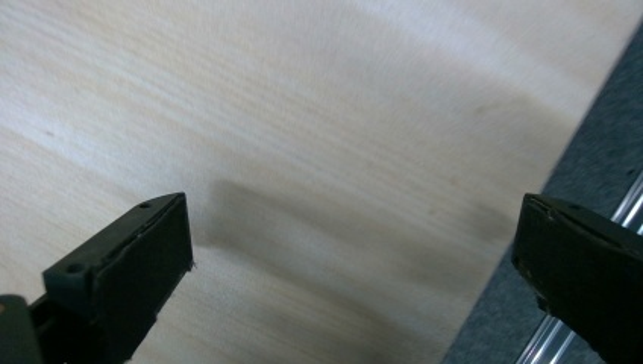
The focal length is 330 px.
> what is distance between the spot at pixel (457, 304) and the spot at pixel (340, 20)
Answer in centimetres. Leave out the unit.
10.0
> what is distance between the spot at pixel (164, 53) and the spot at pixel (81, 23)
Answer in centimetres. Leave out the unit.
2.7
> what is distance between the spot at pixel (531, 156) and the spot at pixel (392, 47)
Answer in centimetres. Leave out the unit.
5.7
